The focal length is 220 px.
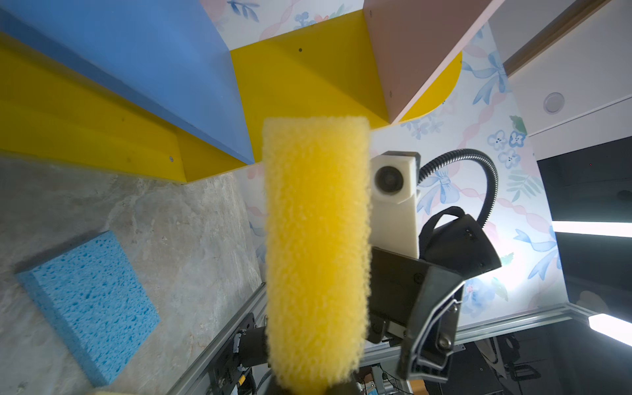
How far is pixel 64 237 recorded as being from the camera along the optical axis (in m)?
0.212

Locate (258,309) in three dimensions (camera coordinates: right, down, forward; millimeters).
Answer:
(-144, 274, 605)

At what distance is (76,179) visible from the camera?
0.234 metres

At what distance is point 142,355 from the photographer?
260mm

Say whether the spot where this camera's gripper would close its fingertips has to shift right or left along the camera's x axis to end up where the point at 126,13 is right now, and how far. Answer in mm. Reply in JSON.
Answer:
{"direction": "left", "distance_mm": 131}

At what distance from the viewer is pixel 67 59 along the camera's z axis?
11.3 centimetres

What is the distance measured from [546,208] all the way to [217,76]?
3.210ft

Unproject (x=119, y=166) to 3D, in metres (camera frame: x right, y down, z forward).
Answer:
(-0.239, -0.043, 0.276)

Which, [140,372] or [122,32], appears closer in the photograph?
[122,32]

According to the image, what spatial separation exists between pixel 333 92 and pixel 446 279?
345mm

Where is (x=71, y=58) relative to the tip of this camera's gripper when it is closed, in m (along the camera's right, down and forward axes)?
(-0.122, -0.120, 0.019)

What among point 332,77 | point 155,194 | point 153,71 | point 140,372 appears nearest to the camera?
point 153,71

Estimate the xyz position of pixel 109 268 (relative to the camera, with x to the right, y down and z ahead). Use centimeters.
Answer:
(-21.2, 6.4, 23.2)

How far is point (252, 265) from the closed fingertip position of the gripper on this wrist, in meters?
0.608

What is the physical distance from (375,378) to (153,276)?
923 millimetres

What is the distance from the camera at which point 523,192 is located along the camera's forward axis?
2.312 feet

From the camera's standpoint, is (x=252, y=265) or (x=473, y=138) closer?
(x=252, y=265)

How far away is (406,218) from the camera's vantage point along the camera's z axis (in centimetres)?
17.5

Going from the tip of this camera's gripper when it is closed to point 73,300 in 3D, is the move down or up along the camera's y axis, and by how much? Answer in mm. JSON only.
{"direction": "down", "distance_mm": 30}

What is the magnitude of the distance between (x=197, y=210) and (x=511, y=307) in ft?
3.193

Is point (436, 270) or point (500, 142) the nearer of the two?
point (436, 270)

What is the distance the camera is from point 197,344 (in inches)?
13.95

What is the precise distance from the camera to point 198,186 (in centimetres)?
46.8

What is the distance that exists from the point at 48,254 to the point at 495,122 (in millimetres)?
1031

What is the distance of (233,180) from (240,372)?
0.452m

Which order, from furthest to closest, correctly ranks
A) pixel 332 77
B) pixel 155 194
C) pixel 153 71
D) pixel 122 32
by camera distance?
pixel 332 77
pixel 155 194
pixel 153 71
pixel 122 32

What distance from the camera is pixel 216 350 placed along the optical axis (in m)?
0.396
